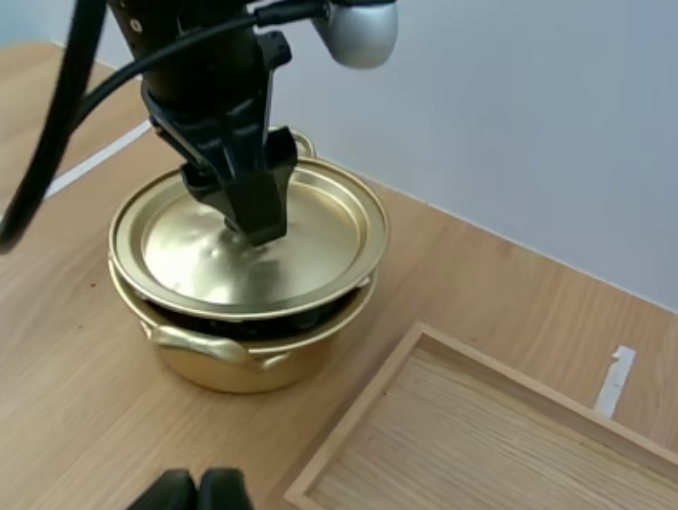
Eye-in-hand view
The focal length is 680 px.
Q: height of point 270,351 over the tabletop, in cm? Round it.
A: about 7 centimetres
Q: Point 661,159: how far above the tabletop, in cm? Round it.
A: about 11 centimetres
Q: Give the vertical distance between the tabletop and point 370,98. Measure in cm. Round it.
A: about 7 centimetres
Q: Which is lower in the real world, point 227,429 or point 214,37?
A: point 227,429
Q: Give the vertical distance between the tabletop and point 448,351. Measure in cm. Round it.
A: about 2 centimetres
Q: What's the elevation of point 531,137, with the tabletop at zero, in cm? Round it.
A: about 9 centimetres
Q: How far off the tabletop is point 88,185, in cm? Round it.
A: about 0 centimetres
